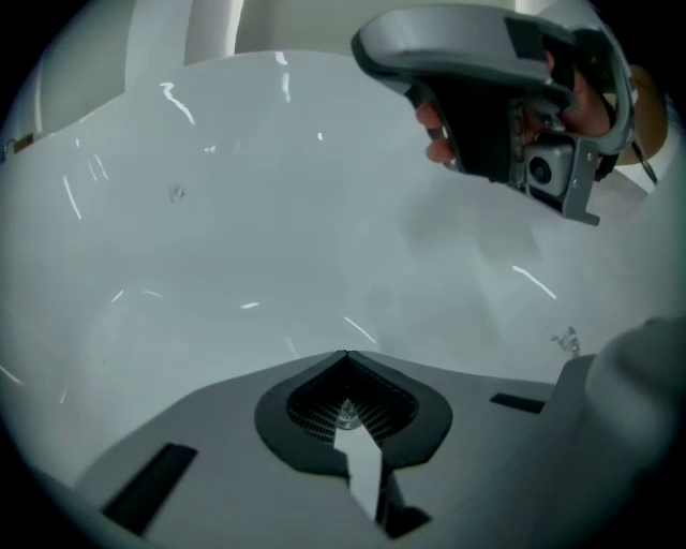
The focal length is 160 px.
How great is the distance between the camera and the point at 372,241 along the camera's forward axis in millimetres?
299

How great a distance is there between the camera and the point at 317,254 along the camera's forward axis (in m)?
0.31

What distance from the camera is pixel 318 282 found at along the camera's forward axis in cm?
31.9

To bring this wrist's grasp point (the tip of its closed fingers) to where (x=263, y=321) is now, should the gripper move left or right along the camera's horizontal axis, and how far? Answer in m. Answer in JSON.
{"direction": "left", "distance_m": 0.185}

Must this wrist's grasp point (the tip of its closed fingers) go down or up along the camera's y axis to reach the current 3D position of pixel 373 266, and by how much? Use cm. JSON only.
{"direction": "up", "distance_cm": 7.0}

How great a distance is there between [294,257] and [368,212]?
16.7 centimetres

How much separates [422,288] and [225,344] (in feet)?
1.45

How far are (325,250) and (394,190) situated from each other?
175mm

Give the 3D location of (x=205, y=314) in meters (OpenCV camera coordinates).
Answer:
(-0.322, 0.092, 0.301)

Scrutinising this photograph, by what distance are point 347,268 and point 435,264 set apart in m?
0.17

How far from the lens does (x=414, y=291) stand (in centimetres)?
30.1

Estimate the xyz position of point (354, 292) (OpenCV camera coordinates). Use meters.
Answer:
(0.019, 0.034, 0.322)

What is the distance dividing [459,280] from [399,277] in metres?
0.12

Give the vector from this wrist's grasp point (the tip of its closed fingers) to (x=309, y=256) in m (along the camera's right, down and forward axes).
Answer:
(-0.077, -0.089, 0.199)

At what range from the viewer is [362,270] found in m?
0.31

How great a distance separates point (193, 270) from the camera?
0.28 metres

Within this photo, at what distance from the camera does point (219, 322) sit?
0.31 meters

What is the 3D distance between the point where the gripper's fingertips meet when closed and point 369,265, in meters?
0.21

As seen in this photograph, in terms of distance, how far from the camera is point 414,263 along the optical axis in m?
0.29

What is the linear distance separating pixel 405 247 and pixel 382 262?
53 mm

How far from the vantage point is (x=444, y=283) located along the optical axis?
0.28m

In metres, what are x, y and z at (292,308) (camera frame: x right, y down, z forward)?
(-0.110, 0.070, 0.326)
